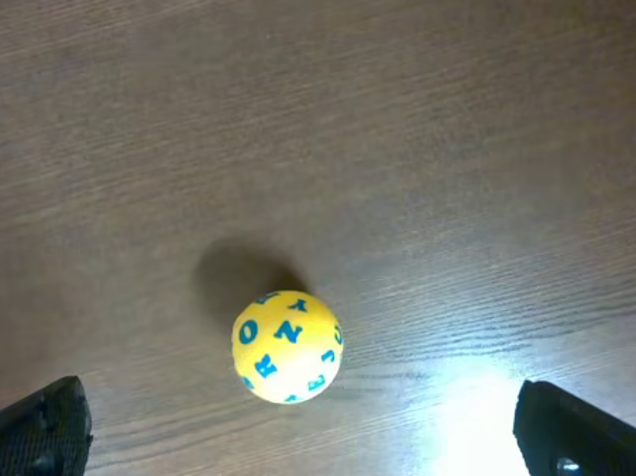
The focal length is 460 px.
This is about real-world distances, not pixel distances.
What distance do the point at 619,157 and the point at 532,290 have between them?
0.109 m

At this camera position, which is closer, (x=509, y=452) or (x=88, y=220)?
(x=88, y=220)

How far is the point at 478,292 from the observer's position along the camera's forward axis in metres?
0.319

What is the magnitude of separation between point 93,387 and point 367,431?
190 mm

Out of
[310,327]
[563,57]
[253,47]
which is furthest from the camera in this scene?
[563,57]

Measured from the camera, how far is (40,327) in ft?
0.960

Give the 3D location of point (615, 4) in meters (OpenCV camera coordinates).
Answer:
(0.196, -0.154, 0.302)

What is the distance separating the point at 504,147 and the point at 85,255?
0.930 ft

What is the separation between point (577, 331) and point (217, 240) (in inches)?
10.29

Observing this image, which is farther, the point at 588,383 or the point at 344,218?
the point at 588,383

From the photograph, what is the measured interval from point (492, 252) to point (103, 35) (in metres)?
0.287

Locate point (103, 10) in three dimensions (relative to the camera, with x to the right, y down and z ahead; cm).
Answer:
(-13.0, -13.8, 27.1)

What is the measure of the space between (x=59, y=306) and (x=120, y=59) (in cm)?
16.2

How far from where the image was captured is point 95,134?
0.919 ft

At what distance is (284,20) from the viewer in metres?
0.283

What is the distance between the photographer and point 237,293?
30.2 centimetres

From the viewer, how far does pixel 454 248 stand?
0.313m

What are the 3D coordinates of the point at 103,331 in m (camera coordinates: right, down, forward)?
(-0.141, 0.062, 0.297)

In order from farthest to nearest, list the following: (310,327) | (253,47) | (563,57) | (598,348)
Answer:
(598,348)
(563,57)
(253,47)
(310,327)

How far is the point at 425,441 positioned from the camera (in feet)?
1.082

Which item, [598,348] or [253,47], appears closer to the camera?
[253,47]

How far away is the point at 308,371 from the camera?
9.78 inches

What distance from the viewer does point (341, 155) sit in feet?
0.975
